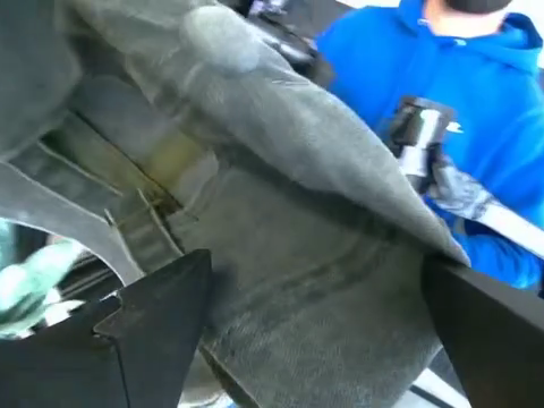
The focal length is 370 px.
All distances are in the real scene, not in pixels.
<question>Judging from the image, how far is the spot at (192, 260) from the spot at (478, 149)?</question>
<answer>about 659 mm</answer>
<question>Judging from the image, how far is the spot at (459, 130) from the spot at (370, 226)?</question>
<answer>about 603 mm</answer>
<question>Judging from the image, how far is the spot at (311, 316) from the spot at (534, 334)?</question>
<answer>about 61 mm</answer>
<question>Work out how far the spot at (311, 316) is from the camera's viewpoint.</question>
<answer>about 112 mm</answer>
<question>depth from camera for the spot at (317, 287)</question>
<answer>about 114 mm</answer>
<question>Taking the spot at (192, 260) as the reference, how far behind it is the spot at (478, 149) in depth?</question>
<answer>about 524 mm</answer>
